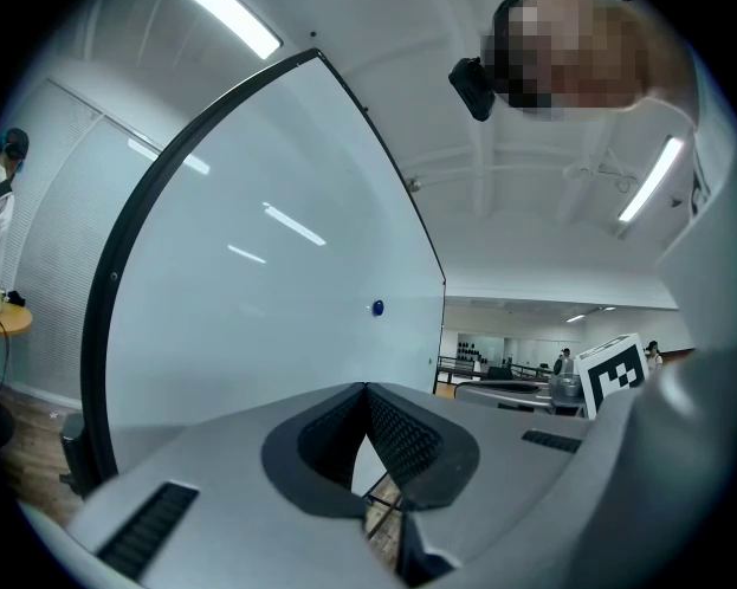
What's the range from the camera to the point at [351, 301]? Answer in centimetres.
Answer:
Close to 30.5 centimetres.
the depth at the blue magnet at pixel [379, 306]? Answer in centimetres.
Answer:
Depth: 37.3 centimetres.
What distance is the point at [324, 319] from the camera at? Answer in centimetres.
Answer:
Depth: 25.5 centimetres.
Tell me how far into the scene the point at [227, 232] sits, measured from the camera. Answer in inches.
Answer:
Somewhere near 5.6 inches.
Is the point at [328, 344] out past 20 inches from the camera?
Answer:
no
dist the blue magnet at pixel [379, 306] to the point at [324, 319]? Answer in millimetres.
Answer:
Just about 147 millimetres.
